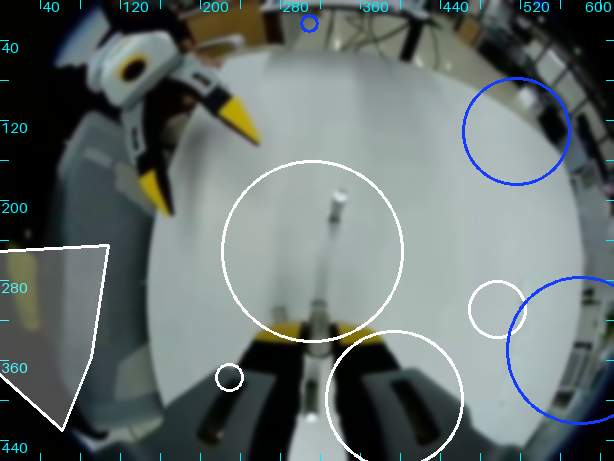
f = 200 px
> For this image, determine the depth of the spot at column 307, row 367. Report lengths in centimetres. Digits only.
18
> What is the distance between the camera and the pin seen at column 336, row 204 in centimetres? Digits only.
17
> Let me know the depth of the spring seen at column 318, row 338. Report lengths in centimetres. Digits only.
11
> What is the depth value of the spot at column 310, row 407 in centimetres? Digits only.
13
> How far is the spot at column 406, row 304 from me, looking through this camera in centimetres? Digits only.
20
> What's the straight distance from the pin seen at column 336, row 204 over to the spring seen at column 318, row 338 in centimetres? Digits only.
11
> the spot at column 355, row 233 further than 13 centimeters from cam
yes
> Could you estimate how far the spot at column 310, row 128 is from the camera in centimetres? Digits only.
24
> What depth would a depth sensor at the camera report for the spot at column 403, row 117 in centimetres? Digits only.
25
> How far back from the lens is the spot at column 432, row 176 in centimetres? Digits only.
23
